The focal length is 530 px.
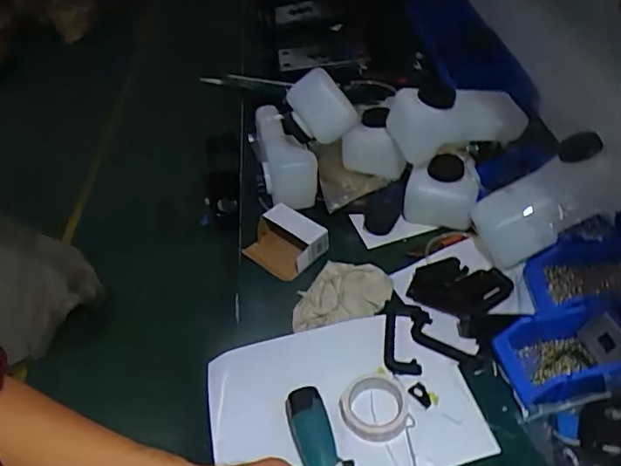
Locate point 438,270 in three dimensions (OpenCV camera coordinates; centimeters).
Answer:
(23.1, 6.8, 96.1)

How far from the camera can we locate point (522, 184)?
0.939 metres

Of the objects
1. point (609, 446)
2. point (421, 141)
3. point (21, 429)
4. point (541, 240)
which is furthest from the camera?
point (421, 141)

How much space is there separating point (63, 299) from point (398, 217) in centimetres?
128.4

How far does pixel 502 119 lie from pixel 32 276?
1.554m

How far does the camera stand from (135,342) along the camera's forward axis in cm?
181.5

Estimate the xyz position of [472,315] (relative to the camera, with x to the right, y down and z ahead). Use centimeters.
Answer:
(27.2, 13.8, 89.4)

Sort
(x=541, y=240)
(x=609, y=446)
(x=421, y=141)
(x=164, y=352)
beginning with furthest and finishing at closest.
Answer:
(x=164, y=352), (x=421, y=141), (x=541, y=240), (x=609, y=446)

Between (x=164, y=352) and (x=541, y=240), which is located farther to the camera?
(x=164, y=352)

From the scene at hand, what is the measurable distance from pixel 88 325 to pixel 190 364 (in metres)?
0.367

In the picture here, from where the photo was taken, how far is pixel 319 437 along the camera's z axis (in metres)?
0.762

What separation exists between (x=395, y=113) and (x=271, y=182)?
0.277 m

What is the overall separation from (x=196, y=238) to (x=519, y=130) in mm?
1438

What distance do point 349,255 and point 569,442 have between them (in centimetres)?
46.8

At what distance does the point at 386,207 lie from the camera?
1.051 m

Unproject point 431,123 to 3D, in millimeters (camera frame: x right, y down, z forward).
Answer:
(225, -204, 991)

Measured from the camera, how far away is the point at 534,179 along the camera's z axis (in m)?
0.924

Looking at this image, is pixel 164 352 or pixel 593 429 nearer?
pixel 593 429

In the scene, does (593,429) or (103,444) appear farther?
(593,429)

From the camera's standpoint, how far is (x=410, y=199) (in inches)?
40.69

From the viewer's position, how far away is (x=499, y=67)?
4.409ft

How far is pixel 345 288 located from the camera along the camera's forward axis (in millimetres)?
936

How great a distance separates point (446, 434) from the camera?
2.556ft
